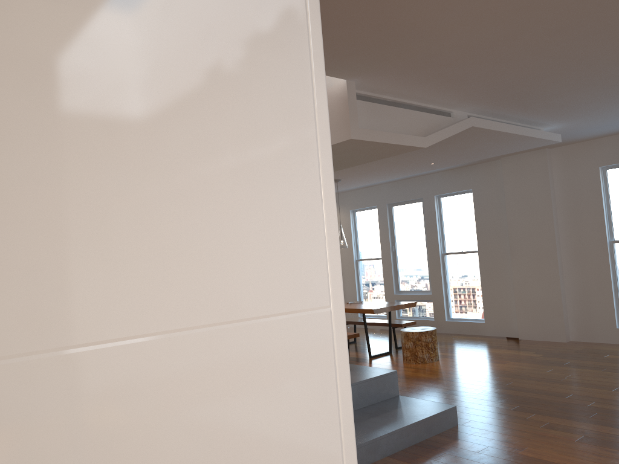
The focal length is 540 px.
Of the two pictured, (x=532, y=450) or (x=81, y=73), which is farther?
(x=532, y=450)

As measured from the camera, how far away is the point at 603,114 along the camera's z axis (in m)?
5.72

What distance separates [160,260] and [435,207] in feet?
28.7

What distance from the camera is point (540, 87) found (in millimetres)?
4529

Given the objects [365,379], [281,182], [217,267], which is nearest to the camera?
[217,267]

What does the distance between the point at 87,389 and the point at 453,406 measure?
4.11 meters

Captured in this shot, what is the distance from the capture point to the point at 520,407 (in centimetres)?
461

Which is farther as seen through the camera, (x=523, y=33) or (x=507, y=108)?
(x=507, y=108)

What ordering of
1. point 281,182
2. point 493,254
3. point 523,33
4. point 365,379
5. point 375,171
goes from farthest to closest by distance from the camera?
point 493,254, point 375,171, point 365,379, point 523,33, point 281,182

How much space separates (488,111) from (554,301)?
11.6ft

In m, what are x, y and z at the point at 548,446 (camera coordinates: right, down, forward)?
(1.64, 1.47, 3.68)

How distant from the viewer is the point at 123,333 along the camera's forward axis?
653 millimetres

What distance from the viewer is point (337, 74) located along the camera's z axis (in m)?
3.82

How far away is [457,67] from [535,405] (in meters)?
2.93

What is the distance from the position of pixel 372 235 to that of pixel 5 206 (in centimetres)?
994

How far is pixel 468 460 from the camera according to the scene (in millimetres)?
3561

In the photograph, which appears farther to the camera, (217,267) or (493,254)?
(493,254)

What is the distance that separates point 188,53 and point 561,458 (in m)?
3.68

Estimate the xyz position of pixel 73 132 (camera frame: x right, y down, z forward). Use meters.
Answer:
(-0.28, -0.12, 0.64)

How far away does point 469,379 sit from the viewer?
5722mm

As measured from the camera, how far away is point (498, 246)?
27.0 feet

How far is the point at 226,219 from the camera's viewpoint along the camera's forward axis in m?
0.76

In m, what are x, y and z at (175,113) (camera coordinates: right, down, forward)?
(-0.18, -0.16, 0.72)
